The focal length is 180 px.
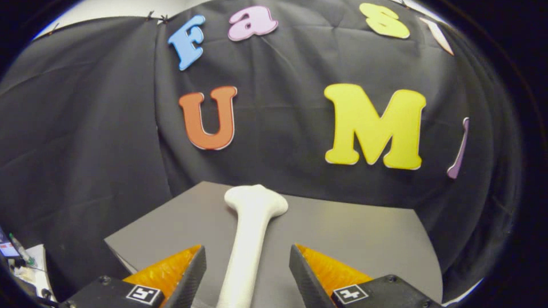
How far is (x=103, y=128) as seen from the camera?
510mm

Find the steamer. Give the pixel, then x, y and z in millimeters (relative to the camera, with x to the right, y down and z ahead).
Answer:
(247, 246), at (-29, 121, 185)

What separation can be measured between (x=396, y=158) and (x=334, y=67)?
1.317 ft

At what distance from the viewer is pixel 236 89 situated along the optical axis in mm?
663

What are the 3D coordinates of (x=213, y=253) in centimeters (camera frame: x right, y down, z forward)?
(-8.0, 15.4, 20.5)

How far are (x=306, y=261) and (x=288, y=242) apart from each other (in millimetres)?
151

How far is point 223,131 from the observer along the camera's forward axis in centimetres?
71.9

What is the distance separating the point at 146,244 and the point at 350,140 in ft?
2.055

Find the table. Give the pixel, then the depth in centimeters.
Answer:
(367,235), 25.5 centimeters

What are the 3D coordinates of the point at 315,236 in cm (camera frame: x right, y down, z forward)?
(7.0, 14.7, 25.9)

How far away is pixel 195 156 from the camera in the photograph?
782 mm

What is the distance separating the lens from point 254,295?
14.0 cm

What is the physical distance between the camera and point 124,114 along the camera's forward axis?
608mm

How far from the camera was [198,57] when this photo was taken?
2.213 ft

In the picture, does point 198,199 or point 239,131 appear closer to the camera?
point 198,199

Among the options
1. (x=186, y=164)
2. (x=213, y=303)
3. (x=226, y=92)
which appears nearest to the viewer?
(x=213, y=303)

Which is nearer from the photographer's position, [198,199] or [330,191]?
[198,199]

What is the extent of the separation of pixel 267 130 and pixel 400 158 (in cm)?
49.5

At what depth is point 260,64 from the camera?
24.09 inches
